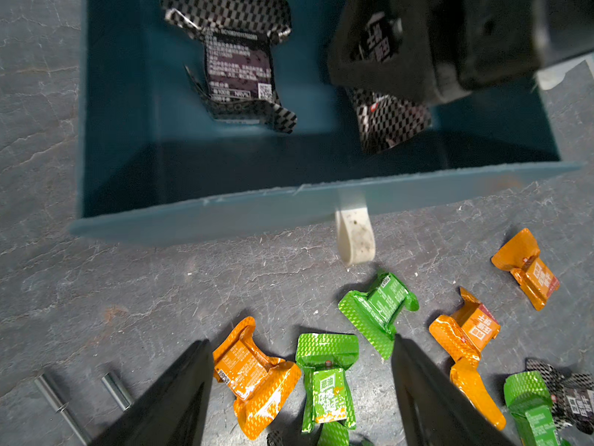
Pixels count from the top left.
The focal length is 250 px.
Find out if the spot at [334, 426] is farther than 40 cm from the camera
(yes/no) No.
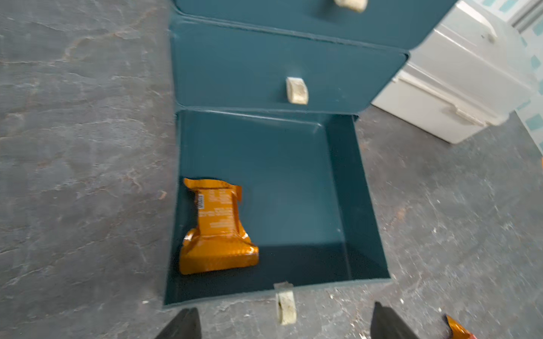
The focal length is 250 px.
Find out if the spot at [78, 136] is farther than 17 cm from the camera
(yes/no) Yes.
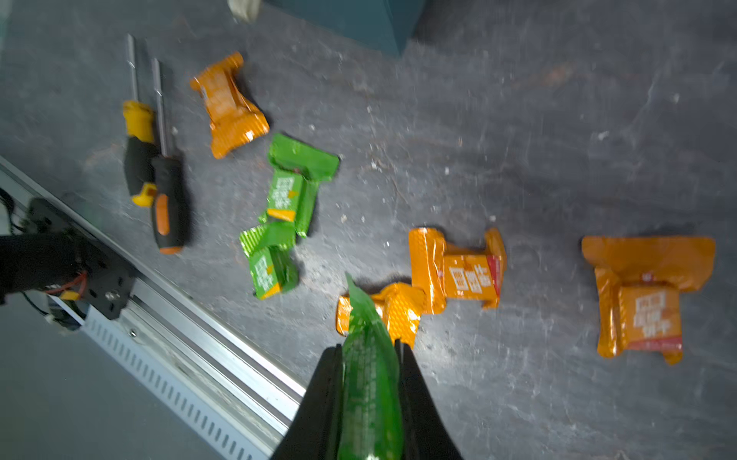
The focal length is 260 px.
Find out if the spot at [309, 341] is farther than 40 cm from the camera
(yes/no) No.
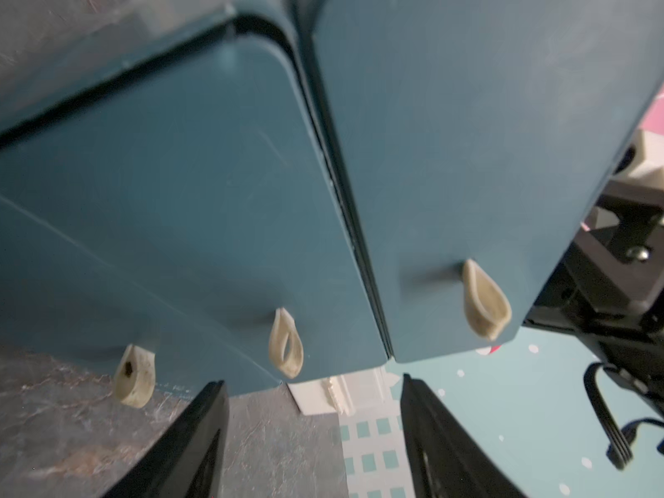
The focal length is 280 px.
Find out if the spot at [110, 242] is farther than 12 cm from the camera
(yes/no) No.
